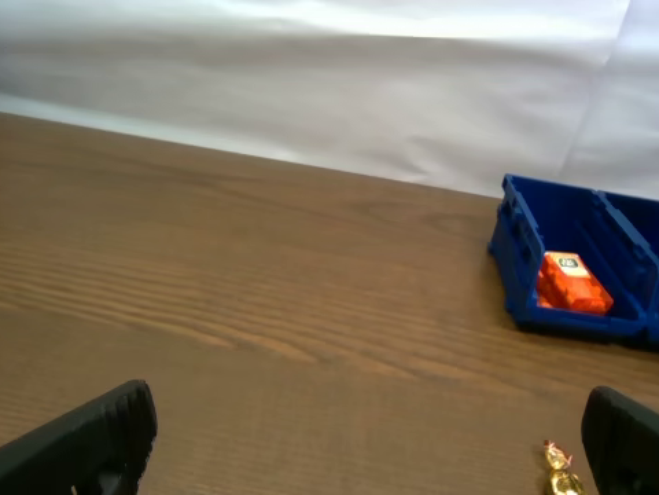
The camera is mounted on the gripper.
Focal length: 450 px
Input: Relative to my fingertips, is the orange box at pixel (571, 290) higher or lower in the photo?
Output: higher
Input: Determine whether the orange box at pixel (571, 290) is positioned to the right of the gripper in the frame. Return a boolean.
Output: true
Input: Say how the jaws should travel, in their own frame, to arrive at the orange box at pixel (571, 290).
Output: right: 160 millimeters / down: 122 millimeters / forward: 255 millimeters
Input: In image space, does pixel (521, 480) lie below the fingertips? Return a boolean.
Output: true
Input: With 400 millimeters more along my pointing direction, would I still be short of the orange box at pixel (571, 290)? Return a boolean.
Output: false
